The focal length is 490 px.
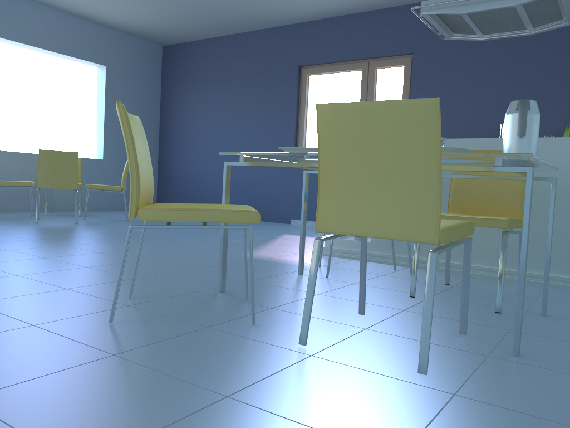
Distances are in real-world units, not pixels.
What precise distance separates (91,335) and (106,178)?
19.0 feet

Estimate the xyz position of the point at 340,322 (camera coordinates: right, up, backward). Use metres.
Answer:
(0.20, -0.38, -1.72)

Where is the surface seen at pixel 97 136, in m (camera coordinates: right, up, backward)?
(-2.59, 1.07, -6.84)

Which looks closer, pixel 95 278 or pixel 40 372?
pixel 40 372

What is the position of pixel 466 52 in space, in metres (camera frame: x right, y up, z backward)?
(1.84, 1.63, -5.00)

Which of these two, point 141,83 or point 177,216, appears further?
point 141,83

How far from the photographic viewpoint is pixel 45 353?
127 centimetres

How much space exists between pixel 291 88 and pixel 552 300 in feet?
14.8

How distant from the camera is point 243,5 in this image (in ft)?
18.4

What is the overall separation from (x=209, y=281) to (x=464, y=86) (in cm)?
383

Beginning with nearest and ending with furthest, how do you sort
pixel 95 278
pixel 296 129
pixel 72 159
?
pixel 95 278
pixel 72 159
pixel 296 129

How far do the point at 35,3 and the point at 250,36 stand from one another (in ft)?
8.53

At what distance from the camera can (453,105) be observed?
16.7 ft

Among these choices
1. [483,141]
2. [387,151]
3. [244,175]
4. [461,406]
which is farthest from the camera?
[244,175]

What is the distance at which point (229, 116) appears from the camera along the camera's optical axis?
22.2 ft

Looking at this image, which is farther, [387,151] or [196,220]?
[196,220]

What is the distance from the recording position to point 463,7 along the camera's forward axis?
9.54 feet

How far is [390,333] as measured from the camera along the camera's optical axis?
5.30 ft

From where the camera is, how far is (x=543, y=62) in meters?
4.62

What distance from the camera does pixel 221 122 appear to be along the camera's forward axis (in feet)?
22.5

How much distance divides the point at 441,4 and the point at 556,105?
2.27 meters

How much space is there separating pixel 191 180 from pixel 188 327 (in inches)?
228

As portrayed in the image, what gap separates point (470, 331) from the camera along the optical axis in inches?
66.7
